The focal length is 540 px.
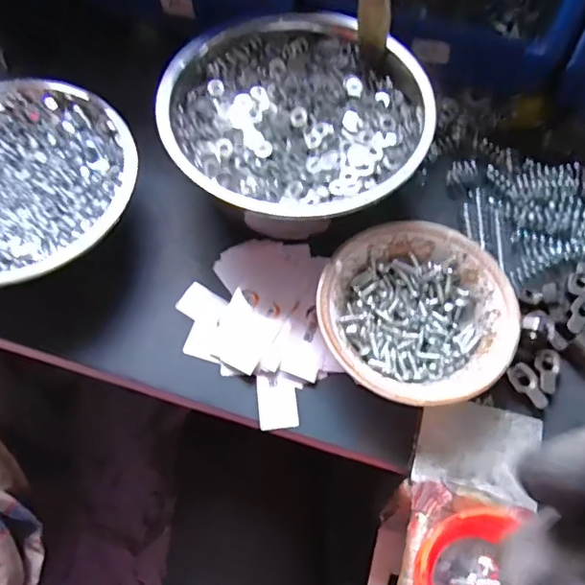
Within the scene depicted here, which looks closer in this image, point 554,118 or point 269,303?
point 269,303

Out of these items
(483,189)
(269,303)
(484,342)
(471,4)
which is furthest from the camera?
(471,4)

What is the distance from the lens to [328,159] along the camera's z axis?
1.200 ft

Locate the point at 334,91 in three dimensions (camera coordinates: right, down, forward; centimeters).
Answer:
(3.0, -14.5, 39.0)

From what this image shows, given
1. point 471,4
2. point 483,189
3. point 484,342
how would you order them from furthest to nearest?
point 471,4 → point 483,189 → point 484,342

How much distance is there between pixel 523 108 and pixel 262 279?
263 mm

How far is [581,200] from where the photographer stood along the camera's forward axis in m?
0.417

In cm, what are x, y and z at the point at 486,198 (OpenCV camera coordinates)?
(15.2, -7.4, 42.1)

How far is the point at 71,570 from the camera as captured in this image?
78.9cm

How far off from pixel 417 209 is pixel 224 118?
0.160m

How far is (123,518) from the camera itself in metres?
0.816

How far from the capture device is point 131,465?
0.846 meters

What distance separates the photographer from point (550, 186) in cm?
42.4

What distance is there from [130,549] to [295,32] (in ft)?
2.430

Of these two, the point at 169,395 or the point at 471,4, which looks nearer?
the point at 169,395

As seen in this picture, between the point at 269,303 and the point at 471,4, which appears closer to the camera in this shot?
the point at 269,303

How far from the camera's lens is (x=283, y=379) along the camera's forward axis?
1.183 ft

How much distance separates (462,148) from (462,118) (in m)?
0.026

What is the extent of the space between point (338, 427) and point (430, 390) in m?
0.067

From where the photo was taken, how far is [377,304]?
1.168ft

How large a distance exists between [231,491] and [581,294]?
0.313m

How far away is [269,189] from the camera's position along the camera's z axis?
0.357 m

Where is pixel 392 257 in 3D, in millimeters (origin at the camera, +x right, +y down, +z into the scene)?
(68, -24, 369)
